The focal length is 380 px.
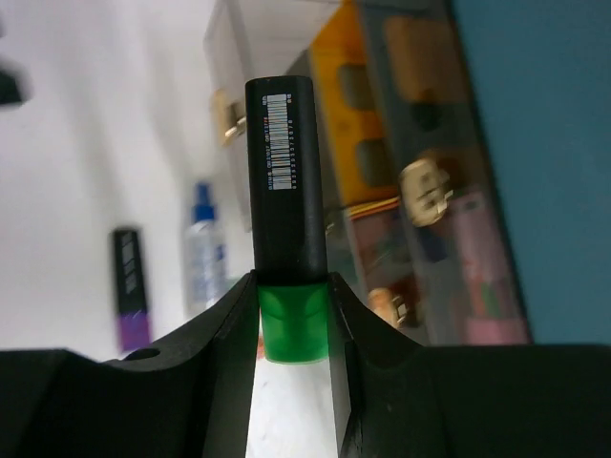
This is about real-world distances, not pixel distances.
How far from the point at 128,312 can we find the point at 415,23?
0.320 metres

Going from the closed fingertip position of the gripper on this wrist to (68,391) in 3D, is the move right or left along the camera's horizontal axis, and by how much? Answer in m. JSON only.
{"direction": "left", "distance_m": 0.016}

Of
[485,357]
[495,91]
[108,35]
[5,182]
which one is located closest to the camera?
[485,357]

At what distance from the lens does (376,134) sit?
14.12 inches

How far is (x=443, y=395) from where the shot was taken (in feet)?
0.101

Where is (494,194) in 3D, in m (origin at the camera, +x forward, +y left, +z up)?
(0.212, -0.105, 0.021)

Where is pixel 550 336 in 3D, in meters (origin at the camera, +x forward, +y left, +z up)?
(0.209, -0.136, -0.059)

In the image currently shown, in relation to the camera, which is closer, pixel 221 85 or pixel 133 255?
pixel 133 255

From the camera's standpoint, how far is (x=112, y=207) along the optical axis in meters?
0.329

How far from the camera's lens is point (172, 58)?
0.369 meters

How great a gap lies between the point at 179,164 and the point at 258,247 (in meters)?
0.256

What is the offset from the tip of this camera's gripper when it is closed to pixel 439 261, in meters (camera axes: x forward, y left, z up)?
(0.108, -0.095, -0.001)

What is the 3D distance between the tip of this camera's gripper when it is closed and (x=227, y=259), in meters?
0.231

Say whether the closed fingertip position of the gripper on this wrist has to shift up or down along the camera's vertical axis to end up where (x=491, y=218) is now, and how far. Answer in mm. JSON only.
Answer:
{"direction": "up", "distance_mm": 27}

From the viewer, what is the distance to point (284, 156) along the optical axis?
129 mm

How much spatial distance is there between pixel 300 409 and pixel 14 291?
10.82 inches

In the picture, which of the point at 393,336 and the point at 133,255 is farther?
the point at 133,255

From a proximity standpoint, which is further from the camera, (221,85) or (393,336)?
(221,85)

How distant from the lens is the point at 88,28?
338 millimetres

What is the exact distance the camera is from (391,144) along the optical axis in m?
0.273

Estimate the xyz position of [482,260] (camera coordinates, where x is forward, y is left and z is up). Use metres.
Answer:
(0.227, -0.106, -0.018)

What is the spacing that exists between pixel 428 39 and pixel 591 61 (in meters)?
0.128

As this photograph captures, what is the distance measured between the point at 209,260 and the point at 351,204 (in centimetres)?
13.6

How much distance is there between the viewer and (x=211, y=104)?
1.251ft

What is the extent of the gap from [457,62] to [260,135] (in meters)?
0.151

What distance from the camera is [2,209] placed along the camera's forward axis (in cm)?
29.4

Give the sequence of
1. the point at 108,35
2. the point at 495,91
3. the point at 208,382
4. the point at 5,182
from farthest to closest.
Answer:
1. the point at 108,35
2. the point at 5,182
3. the point at 495,91
4. the point at 208,382
